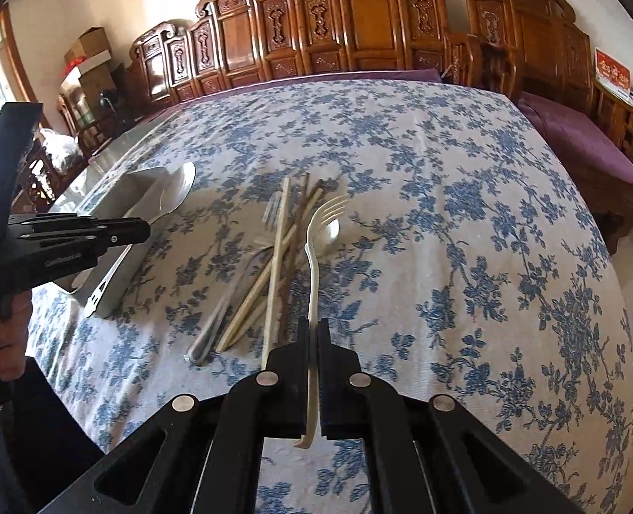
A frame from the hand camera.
From where the picture was taken, the point at (520, 255) is about 19.2 cm away.
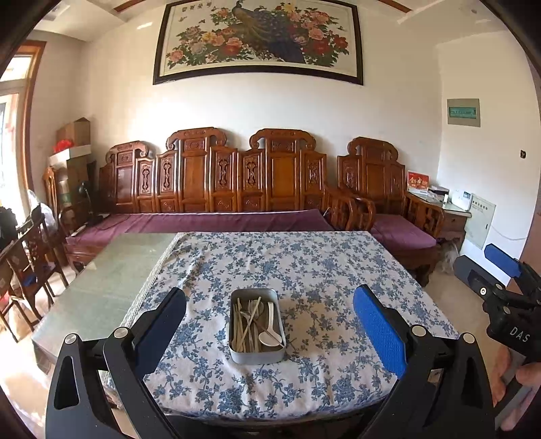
From where the picture was taken, the point at (184, 171) is about 153.3 cm away.
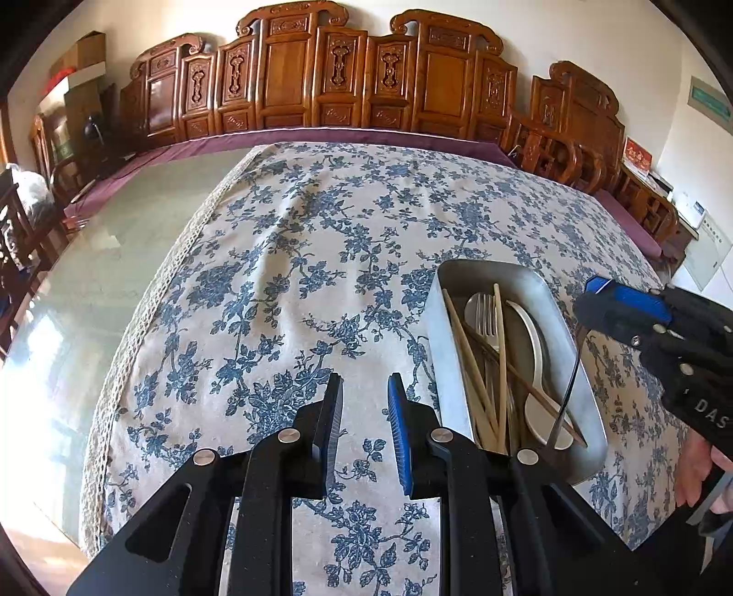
From where the picture was taken, the point at (338, 487) is about 17.0 cm away.
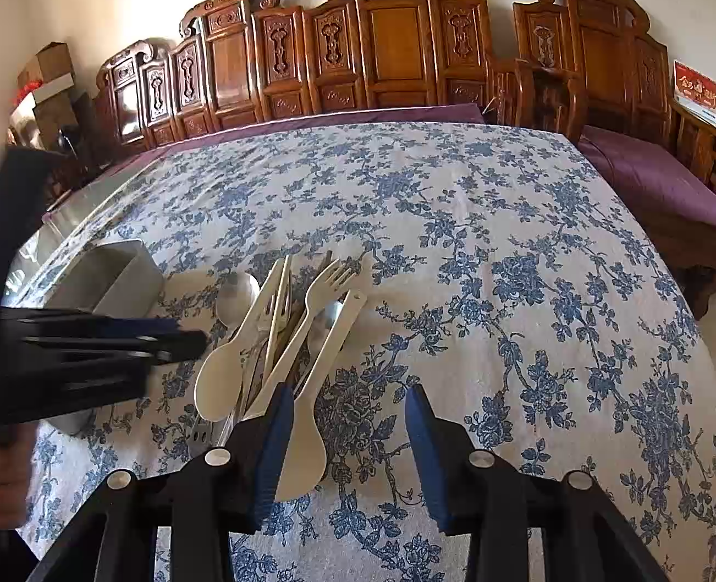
From where the picture was taken, the point at (547, 465) is about 15.6 cm away.
